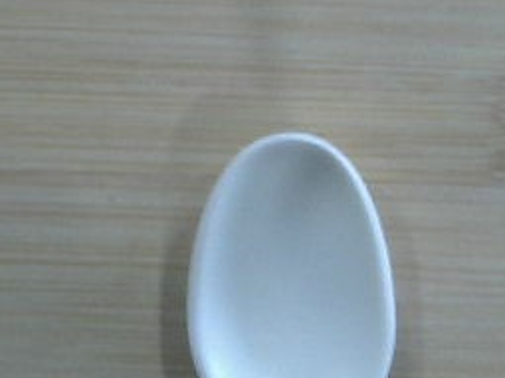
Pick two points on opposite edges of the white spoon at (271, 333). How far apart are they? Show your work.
Actual size ≈ 3.3 cm
Edge pixels: (189, 333), (395, 333)
Size in the image = 395 - 189 = 206 px
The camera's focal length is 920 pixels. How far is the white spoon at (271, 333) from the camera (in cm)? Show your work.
Depth = focal length · actual size / size in the image = 920 · 3.3 / 206 = 14.7 cm
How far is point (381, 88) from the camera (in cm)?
15.5
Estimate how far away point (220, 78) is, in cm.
15.5
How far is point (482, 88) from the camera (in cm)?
15.5
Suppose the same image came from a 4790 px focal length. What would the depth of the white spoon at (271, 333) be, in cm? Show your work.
Depth = focal length · actual size / size in the image = 4790 · 3.3 / 206 = 76.7 cm
